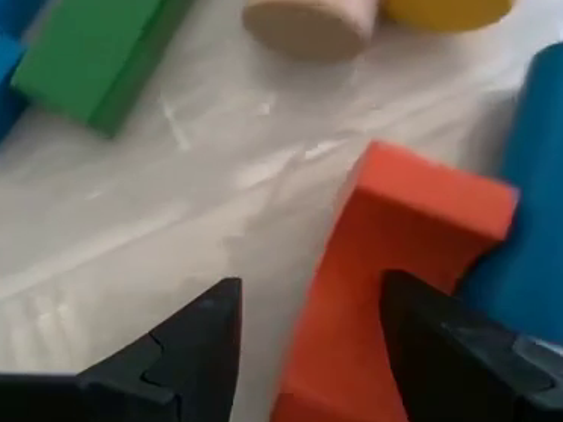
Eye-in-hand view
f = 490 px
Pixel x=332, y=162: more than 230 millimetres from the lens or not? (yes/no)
No
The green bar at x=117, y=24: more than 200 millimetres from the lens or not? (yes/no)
No
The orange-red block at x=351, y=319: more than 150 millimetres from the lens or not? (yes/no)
No
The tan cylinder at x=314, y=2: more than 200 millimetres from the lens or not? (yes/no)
No
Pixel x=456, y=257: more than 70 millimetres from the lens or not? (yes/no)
Yes
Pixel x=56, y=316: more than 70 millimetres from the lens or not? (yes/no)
Yes
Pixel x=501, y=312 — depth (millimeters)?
99 millimetres
